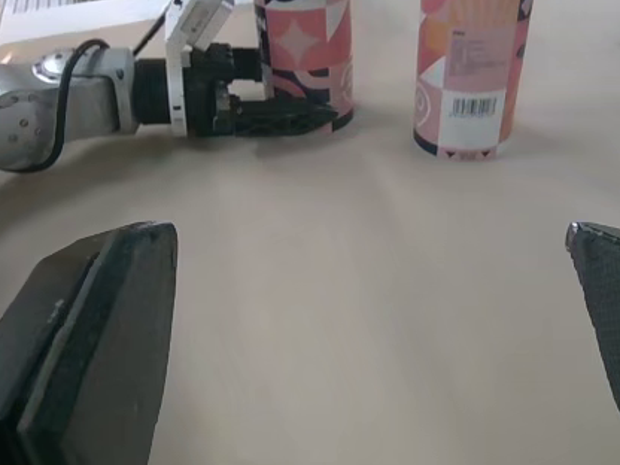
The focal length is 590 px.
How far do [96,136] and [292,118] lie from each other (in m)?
0.141

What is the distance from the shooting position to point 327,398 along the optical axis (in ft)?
0.829

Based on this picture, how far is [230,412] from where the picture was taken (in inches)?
9.86

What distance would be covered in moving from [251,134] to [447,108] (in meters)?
0.140

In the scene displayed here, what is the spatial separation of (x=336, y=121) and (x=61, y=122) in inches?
7.38

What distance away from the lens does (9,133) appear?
36.7 centimetres

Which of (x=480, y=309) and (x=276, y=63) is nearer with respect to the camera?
(x=480, y=309)

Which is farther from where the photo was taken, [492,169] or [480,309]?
[492,169]

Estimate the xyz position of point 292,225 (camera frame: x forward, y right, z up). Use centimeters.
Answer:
(34.3, -1.0, 0.4)

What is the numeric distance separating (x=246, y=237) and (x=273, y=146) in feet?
0.316

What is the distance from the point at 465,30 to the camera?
0.334 metres

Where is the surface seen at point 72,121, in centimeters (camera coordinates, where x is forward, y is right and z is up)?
(38.9, -16.1, 7.5)

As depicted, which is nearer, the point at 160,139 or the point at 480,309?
the point at 480,309

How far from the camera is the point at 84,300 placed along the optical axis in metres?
0.069

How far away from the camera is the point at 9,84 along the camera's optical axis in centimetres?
36.3

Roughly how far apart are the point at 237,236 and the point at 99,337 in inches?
10.73

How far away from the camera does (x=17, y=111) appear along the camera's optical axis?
36.5cm

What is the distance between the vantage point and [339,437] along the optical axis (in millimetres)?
239

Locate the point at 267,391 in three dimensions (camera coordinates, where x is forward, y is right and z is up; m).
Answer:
(0.257, -0.018, -0.068)

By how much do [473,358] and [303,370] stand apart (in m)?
0.076

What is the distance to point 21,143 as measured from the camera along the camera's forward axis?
37.4 centimetres
